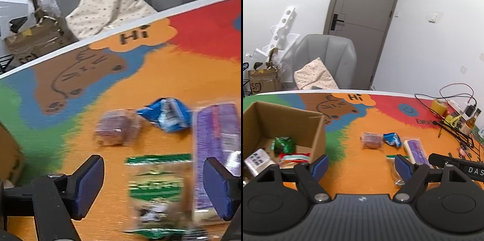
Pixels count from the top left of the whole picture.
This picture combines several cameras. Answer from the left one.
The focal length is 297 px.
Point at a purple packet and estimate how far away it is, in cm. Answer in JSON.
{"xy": [220, 143], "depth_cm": 24.4}
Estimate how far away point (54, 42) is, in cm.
176.5
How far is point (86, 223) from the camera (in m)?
0.259
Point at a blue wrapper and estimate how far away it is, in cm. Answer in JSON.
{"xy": [167, 114], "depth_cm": 30.1}
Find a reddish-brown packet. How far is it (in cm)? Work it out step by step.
Location: (117, 130)
Edges: (95, 128), (142, 126)
Apparent size = √((142 - 95)² + (128 - 126)²) = 47 px
Actual size ≈ 5.2 cm
Depth = focal length · actual size / apparent size = 297 · 5.2 / 47 = 32.9 cm
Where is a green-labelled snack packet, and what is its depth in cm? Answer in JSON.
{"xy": [157, 192], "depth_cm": 23.9}
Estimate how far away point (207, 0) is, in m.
0.540
